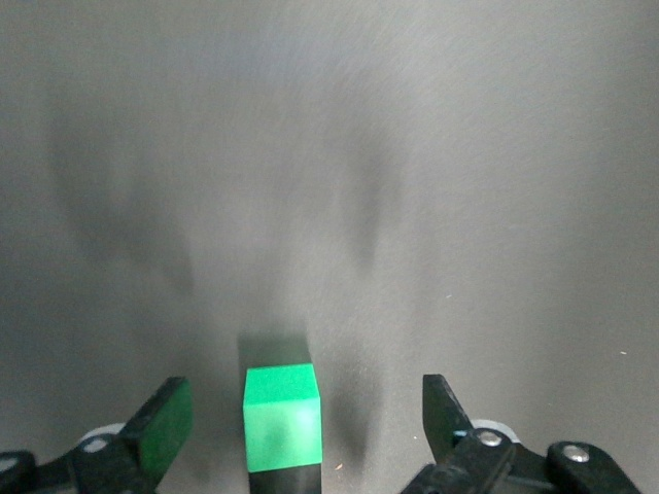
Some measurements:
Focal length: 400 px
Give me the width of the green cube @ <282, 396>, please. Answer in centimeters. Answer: 3.4
